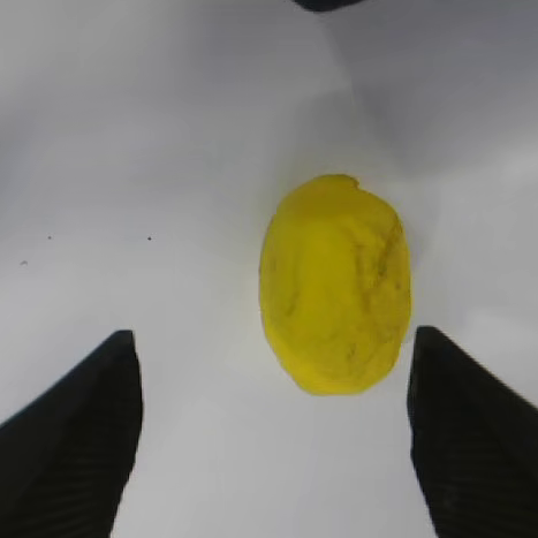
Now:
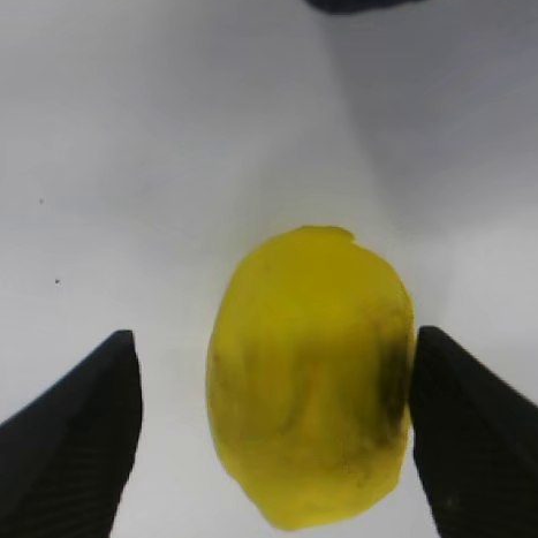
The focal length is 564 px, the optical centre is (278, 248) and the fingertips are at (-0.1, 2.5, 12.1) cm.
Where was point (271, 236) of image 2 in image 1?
[298, 185]
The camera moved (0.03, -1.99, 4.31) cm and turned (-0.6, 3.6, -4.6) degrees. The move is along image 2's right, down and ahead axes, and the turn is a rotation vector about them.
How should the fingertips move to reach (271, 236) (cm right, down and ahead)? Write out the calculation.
Same point in image 1: (298, 185)
Lens distortion: small
Corrected for the turn = (298, 185) rotated by (0.6, -3.6, 4.6) degrees = (268, 179)
Parallax in y = 179 - 236 = -57 px
Pixels from centre = 179 - 248 = -69 px
Depth = (focal length * move down - pixels from centre * move ahead) / parallax = (564 * (-1.99) - (-69) * 4.31) / (-57) = (-1122.36 - (-297.39)) / (-57) = -824.97 / (-57) = 14.5 cm
Right of the camera = (x - centre x) * depth / focal length = (271 - 278) * 14.5 / 564 = -0.2 cm
Down from the camera = (y - centre y) * depth / focal length = (236 - 248) * 14.5 / 564 = -0.3 cm
Offset = (right, down, depth) - fingertips = (-0.2, -0.3, 14.5) - (-0.1, 2.5, 12.1) = (-0.1, -2.8, 2.4) cm
Would the fingertips close on that exact spot? no
